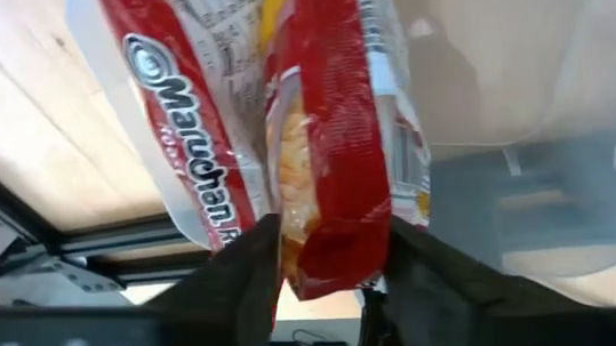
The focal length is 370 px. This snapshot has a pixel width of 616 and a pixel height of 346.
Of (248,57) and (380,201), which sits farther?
(248,57)

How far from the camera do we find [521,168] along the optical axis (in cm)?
22.2

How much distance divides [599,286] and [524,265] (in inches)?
2.43

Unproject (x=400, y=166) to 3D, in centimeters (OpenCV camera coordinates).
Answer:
(2.6, -0.2, 10.4)

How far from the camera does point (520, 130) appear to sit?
0.207 metres

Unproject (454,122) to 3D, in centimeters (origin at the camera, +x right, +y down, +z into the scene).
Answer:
(8.3, -2.9, 21.1)

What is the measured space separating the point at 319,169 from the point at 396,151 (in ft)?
0.086

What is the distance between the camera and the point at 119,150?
0.271 metres

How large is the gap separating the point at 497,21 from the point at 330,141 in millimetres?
133

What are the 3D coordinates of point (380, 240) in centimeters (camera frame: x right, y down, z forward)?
(1.8, 1.6, 9.1)

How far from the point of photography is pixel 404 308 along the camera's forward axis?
9.2 cm

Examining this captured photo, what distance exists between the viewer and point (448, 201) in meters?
0.199

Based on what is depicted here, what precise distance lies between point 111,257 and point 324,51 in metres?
0.348

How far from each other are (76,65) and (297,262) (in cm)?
21.4

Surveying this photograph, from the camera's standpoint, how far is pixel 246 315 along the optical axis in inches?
2.45

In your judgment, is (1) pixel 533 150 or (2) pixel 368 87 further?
(1) pixel 533 150

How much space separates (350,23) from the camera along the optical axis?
0.290 feet

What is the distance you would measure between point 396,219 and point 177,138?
7.0cm

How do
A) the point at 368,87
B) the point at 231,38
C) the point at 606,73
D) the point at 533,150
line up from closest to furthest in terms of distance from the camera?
the point at 368,87, the point at 231,38, the point at 606,73, the point at 533,150

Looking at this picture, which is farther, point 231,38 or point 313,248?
point 231,38

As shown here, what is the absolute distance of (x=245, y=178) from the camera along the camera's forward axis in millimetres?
121

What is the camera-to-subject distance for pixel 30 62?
23.0 cm

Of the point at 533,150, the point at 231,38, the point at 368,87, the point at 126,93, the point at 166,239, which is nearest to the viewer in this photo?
the point at 368,87
